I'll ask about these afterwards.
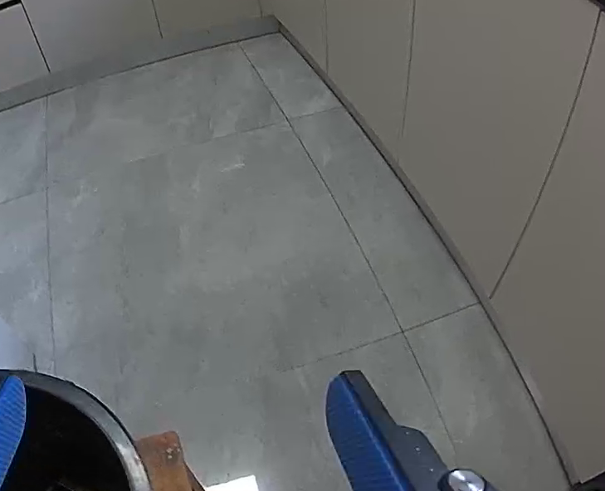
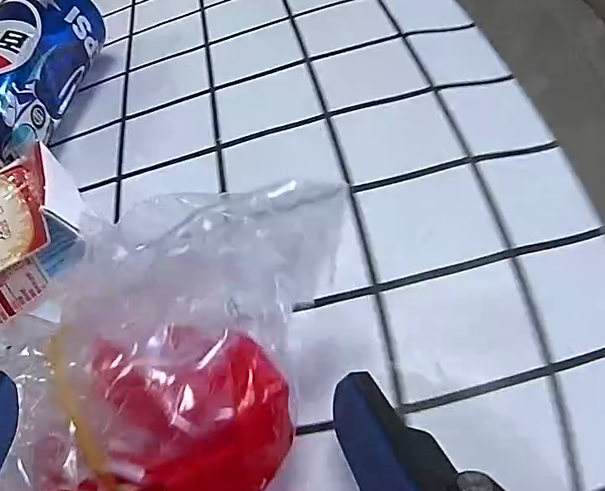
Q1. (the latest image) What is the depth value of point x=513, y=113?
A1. approx. 0.6 feet

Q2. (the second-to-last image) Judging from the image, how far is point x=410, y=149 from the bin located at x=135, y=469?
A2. approx. 3.4 feet

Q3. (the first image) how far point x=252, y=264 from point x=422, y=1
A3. approx. 2.3 feet

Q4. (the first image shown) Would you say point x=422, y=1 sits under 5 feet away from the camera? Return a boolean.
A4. true

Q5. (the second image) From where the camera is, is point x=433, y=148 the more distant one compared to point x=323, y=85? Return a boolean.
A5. false

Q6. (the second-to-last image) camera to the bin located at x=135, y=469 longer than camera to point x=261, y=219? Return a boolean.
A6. false

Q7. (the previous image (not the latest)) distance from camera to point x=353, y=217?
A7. approx. 4.2 feet

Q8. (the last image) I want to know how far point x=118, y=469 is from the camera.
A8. approx. 0.3 feet

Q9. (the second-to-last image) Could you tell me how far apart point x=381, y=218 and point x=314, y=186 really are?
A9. approx. 0.7 feet

